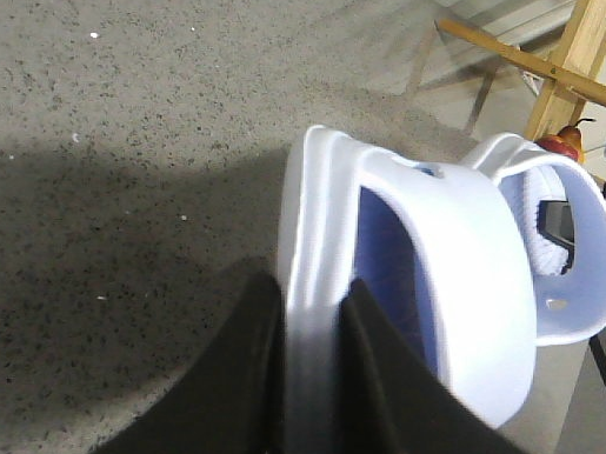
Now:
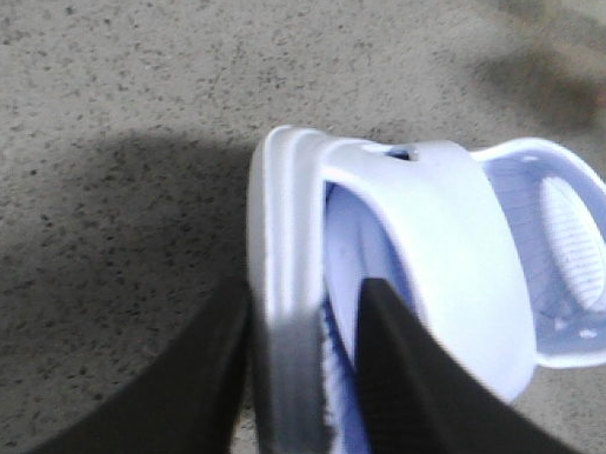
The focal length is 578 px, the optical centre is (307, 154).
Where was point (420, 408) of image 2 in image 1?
on the gripper
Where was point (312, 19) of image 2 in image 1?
[174, 120]
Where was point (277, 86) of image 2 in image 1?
[133, 185]
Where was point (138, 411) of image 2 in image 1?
on the gripper
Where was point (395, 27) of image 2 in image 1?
[257, 128]
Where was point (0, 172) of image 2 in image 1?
out of view
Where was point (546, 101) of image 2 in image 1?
hidden
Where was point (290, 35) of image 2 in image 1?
[150, 135]
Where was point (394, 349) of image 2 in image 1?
on the gripper
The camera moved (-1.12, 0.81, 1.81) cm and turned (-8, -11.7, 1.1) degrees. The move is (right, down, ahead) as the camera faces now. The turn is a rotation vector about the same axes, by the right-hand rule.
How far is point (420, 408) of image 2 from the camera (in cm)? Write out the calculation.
In image 1: it moves with the camera, so can't triangulate
Depth by eye ≈ 7.3 cm
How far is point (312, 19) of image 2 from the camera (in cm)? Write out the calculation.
In image 1: (174, 120)
Lens distortion: small
With the camera's turn undone = (174, 120) rotated by (8, 11.7, -1.1) degrees = (292, 41)
Disparity in y = 41 - 19 = 22 px
Pixels from centre = 41 - 154 = -113 px
Depth = (focal length × move down - pixels from centre × move ahead) / disparity = (578 × 0.81 - (-113) × 1.81) / 22 = (468.18 - (-204.53)) / 22 = 672.71 / 22 = 30.6 cm
